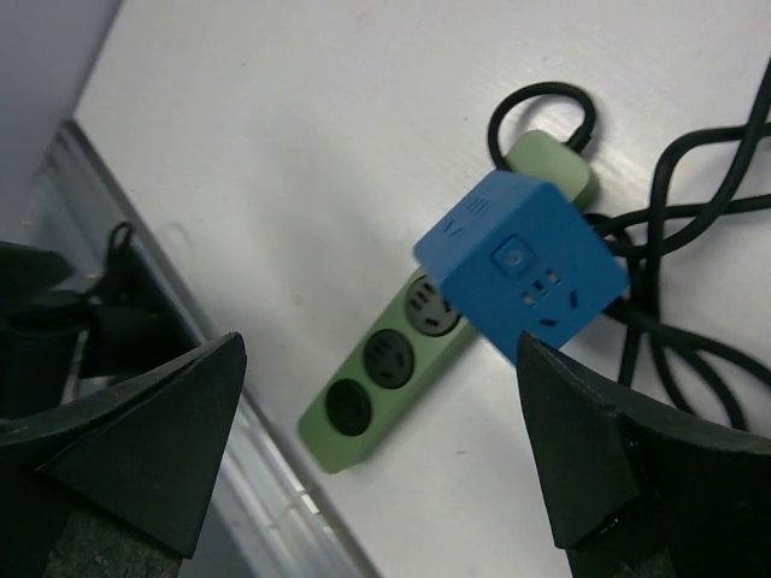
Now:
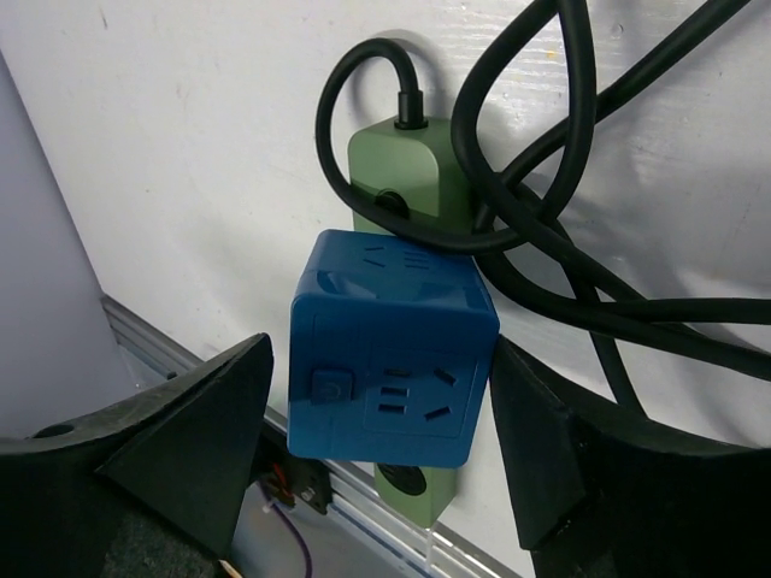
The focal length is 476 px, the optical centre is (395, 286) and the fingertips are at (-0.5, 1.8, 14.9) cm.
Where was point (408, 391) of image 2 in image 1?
[547, 295]
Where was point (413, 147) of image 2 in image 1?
[575, 161]
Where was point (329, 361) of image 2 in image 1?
[525, 237]
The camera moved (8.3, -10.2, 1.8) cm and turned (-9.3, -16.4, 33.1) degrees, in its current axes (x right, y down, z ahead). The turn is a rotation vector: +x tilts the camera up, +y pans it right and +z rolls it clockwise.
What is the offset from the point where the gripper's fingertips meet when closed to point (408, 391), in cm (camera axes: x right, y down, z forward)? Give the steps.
In image 1: (547, 295)
Lens distortion: small
Corrected for the turn = (547, 295) rotated by (9.3, 16.4, -33.1) degrees = (667, 74)
Disparity in y = 74 − 391 = -317 px
Pixels from centre = 74 − 286 = -212 px
Depth = (focal length × move down − pixels from centre × move ahead) / disparity = (476 × (-10.2) − (-212) × 1.8) / (-317) = (-4855.2 − (-381.6)) / (-317) = -4473.6 / (-317) = 14.1 cm
Right of the camera = (x − centre x) × depth / focal length = (408 − 395) × 14.1 / 476 = 0.4 cm
Down from the camera = (y − centre y) × depth / focal length = (391 − 286) × 14.1 / 476 = 3.1 cm
From the fingertips = (right, down, depth) − fingertips = (0.4, 3.1, 14.1) − (-0.5, 1.8, 14.9) = (0.9, 1.3, -0.8) cm
Is that point where the fingertips would close? yes
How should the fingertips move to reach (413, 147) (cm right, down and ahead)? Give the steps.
In image 1: (575, 161)
Lens distortion: small
Corrected for the turn = (575, 161) rotated by (9.3, 16.4, -33.1) degrees = (616, -90)
Disparity in y = -90 − 147 = -237 px
Pixels from centre = -90 − 286 = -376 px
Depth = (focal length × move down − pixels from centre × move ahead) / disparity = (476 × (-10.2) − (-376) × 1.8) / (-237) = (-4855.2 − (-676.8)) / (-237) = -4178.4 / (-237) = 17.6 cm
Right of the camera = (x − centre x) × depth / focal length = (413 − 395) × 17.6 / 476 = 0.7 cm
Down from the camera = (y − centre y) × depth / focal length = (147 − 286) × 17.6 / 476 = -5.1 cm
From the fingertips = (right, down, depth) − fingertips = (0.7, -5.1, 17.6) − (-0.5, 1.8, 14.9) = (1.2, -6.9, 2.7) cm
Is that point where the fingertips would close? no
